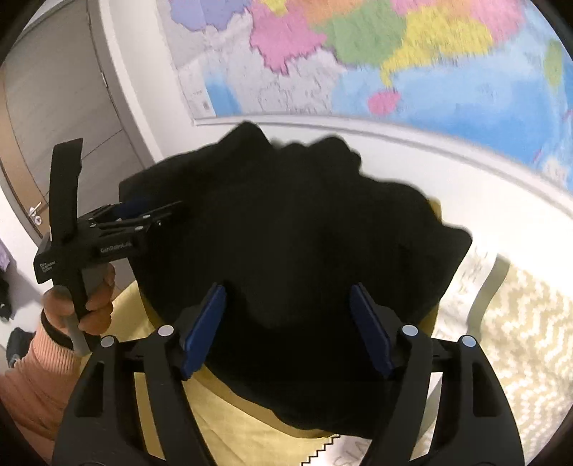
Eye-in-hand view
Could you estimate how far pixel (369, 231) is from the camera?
6.0 in, roughly.
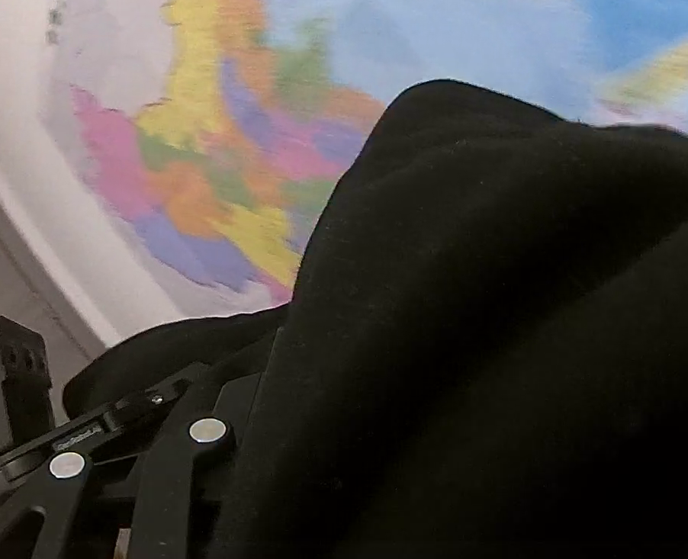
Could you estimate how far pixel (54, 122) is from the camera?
27.1 in, roughly.
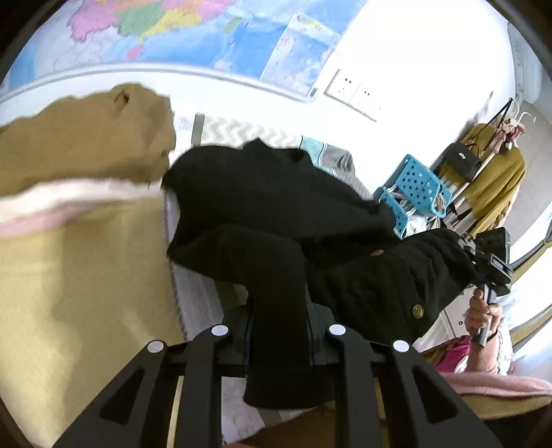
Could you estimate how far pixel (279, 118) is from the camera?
19.2 in, roughly.
